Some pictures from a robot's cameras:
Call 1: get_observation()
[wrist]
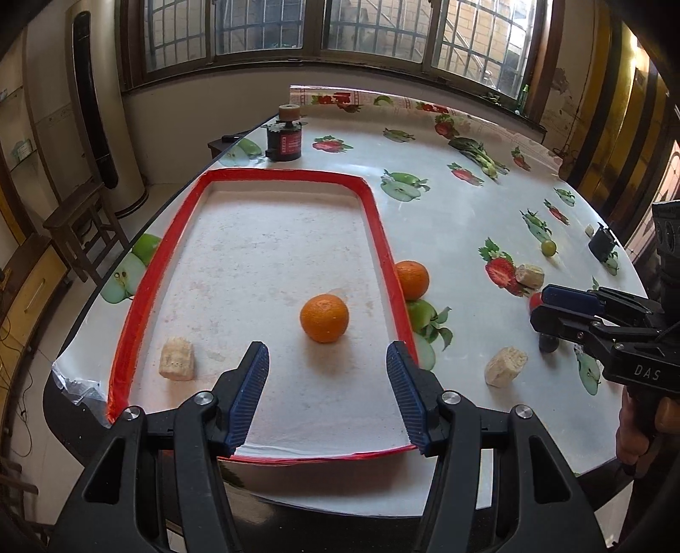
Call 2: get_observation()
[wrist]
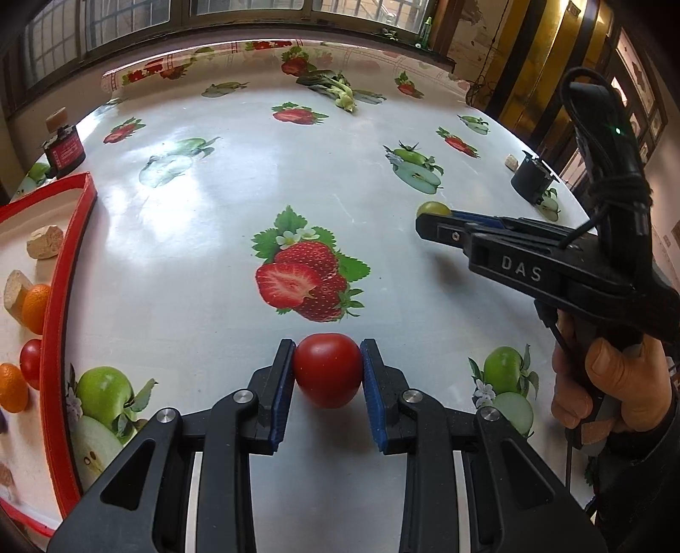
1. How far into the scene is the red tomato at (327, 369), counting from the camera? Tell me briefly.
That's 103 mm.
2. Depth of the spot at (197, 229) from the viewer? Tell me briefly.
It's roughly 175 mm from the lens.
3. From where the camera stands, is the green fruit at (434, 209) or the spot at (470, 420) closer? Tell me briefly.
The nearer one is the spot at (470, 420).
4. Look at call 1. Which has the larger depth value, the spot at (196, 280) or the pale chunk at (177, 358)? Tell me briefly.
The spot at (196, 280) is deeper.
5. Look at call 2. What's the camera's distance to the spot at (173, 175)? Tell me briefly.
Its depth is about 206 mm.
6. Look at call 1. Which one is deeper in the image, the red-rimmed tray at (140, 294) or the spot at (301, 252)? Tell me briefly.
The spot at (301, 252) is the farther one.
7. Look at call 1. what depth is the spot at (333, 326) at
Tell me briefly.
Its depth is about 177 mm.
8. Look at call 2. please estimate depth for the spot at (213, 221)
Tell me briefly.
181 mm or so.
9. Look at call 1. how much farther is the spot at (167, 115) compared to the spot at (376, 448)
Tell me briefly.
1123 mm farther.
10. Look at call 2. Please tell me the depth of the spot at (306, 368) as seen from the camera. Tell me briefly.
Around 105 mm.
